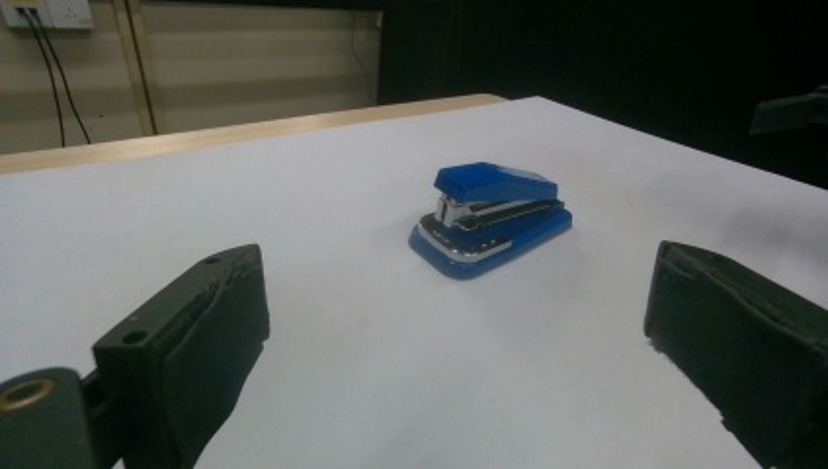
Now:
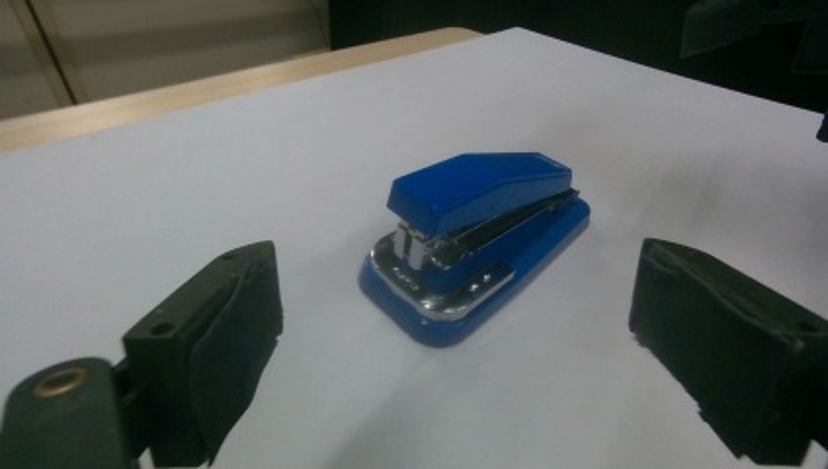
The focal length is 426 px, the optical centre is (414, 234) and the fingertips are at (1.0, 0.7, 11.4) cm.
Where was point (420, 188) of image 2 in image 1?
[454, 174]
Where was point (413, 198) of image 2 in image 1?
[450, 180]
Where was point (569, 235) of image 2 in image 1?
[554, 229]
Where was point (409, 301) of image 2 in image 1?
[441, 250]
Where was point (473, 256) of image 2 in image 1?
[485, 227]
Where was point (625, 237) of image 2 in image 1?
[599, 238]
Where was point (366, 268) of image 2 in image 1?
[414, 232]
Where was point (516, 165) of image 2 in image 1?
[518, 173]
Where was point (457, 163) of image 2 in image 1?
[478, 166]
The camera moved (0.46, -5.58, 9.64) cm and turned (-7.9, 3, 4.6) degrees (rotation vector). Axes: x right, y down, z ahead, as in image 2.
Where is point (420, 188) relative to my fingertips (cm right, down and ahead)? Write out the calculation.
In image 1: (454, 174)
Lens distortion: small
Corrected for the turn = (454, 174) rotated by (7.9, -3, -4.6) degrees = (425, 111)
Parallax in y = 111 − 188 = -77 px
Pixels from centre = 111 − 234 = -123 px
Depth = (focal length × move down − pixels from centre × move ahead) ÷ parallax = (426 × (-5.58) − (-123) × 9.64) ÷ (-77) = (-2377.08 − (-1185.72)) ÷ (-77) = -1191.36 ÷ (-77) = 15.5 cm
Right of the camera = (x − centre x) × depth ÷ focal length = (420 − 414) × 15.5 ÷ 426 = 0.2 cm
Down from the camera = (y − centre y) × depth ÷ focal length = (188 − 234) × 15.5 ÷ 426 = -1.7 cm
Offset = (right, down, depth) − fingertips = (0.2, -1.7, 15.5) − (1.0, 0.7, 11.4) = (-0.8, -2.4, 4.1) cm
Is that point where the fingertips would close? no
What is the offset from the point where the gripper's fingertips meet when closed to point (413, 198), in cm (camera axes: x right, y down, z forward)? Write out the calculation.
In image 1: (450, 180)
Lens distortion: small
Corrected for the turn = (450, 180) rotated by (7.9, -3, -4.6) degrees = (421, 117)
Parallax in y = 117 − 198 = -81 px
Pixels from centre = 117 − 234 = -117 px
Depth = (focal length × move down − pixels from centre × move ahead) ÷ parallax = (426 × (-5.58) − (-117) × 9.64) ÷ (-81) = (-2377.08 − (-1127.88)) ÷ (-81) = -1249.2 ÷ (-81) = 15.4 cm
Right of the camera = (x − centre x) × depth ÷ focal length = (413 − 414) × 15.4 ÷ 426 = 0.0 cm
Down from the camera = (y − centre y) × depth ÷ focal length = (198 − 234) × 15.4 ÷ 426 = -1.3 cm
Offset = (right, down, depth) − fingertips = (0.0, -1.3, 15.4) − (1.0, 0.7, 11.4) = (-1.0, -2.0, 4.0) cm
Is that point where the fingertips would close? no
